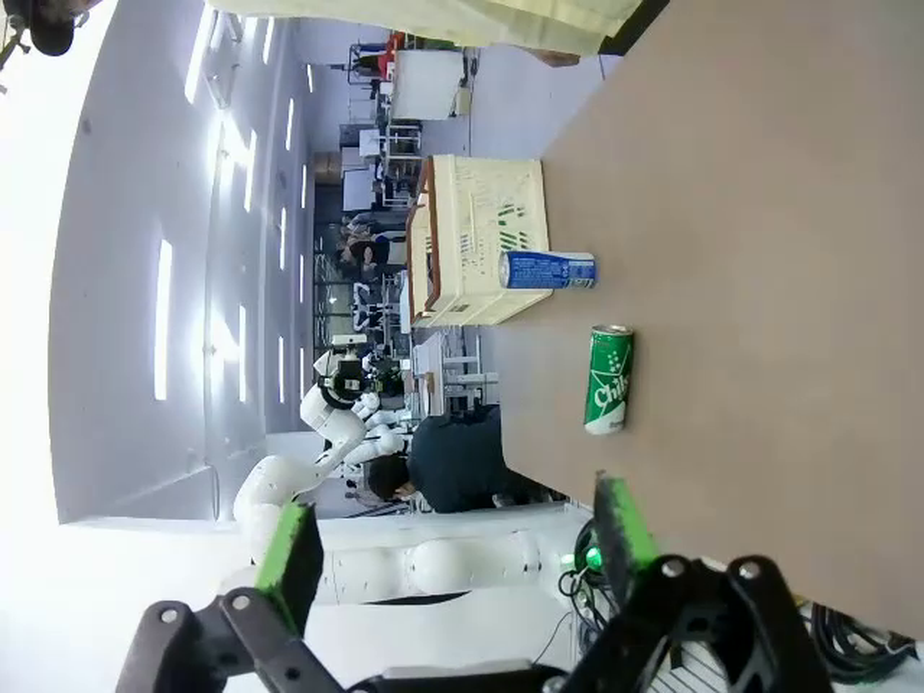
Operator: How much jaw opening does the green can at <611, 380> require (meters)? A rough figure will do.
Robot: Around 0.05 m, I'd say.
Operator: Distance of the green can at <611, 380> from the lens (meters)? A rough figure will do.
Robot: 0.62 m.
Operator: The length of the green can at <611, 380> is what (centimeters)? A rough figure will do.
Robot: Approximately 14 cm.
